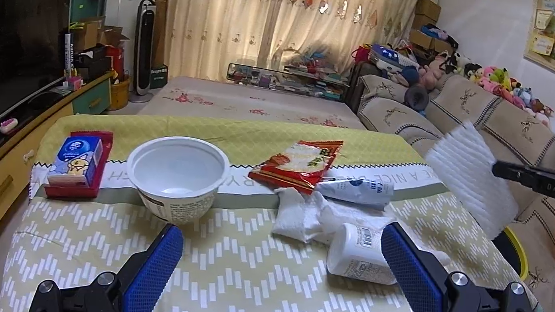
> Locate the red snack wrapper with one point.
(301, 162)
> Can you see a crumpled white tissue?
Yes
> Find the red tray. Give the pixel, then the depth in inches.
(103, 172), 8.9 inches
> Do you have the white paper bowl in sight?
Yes
